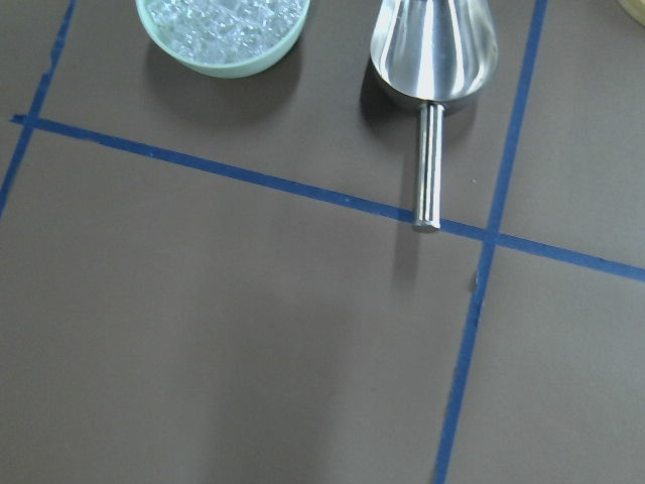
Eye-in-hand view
Question: Camera-to-surface at (42, 255) range?
A: 176 millimeters
B: 383 millimeters
Answer: B

Question: Where along the depth axis is the surface at (422, 459), counting from the camera?
A: 348 millimeters
B: 1321 millimeters
C: 678 millimeters
D: 2574 millimeters
Answer: A

Question: In this picture, how far from the camera is the surface at (270, 42)?
A: 76 millimeters
B: 218 millimeters
C: 370 millimeters
D: 128 millimeters
Answer: C

Question: What distance is the surface at (454, 85) from the camera at?
A: 341 millimeters
B: 745 millimeters
C: 504 millimeters
D: 231 millimeters
Answer: A

